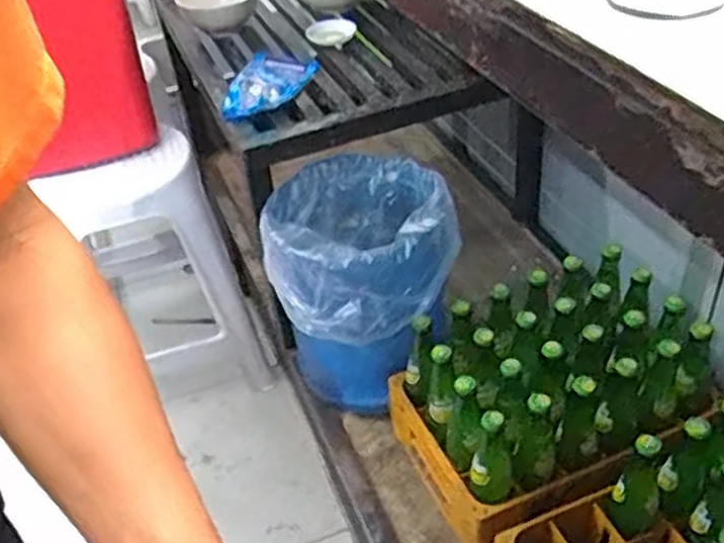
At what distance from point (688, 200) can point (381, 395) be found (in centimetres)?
92.3

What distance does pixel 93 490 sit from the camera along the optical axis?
1.170 ft

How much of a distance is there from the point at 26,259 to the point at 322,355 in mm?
808

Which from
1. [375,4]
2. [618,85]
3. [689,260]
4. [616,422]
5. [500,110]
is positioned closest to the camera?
[618,85]

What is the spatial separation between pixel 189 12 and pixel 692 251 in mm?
955

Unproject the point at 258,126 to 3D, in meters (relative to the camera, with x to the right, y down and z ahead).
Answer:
(-0.153, -0.214, 1.127)

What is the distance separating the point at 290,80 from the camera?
1200 mm

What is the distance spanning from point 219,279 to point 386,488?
0.459 metres

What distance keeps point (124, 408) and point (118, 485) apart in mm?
36

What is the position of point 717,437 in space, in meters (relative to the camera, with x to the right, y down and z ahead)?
(0.402, 0.187, 0.860)

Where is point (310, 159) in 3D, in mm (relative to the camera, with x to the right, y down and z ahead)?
(-73, -161, 1092)

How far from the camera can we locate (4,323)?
357 millimetres

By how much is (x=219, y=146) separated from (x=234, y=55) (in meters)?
0.471

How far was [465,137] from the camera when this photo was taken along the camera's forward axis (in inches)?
66.27

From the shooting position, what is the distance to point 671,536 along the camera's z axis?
888 mm

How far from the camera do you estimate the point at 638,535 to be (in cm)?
87.7

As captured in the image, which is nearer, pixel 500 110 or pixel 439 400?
pixel 439 400

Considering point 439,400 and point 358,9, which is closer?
point 439,400

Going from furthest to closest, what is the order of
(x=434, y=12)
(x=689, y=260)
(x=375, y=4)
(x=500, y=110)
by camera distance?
(x=500, y=110)
(x=375, y=4)
(x=689, y=260)
(x=434, y=12)

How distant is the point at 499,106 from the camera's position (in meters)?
1.490

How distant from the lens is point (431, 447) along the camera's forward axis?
1014 millimetres

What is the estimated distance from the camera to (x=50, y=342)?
35.9cm

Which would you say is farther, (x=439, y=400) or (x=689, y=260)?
(x=689, y=260)
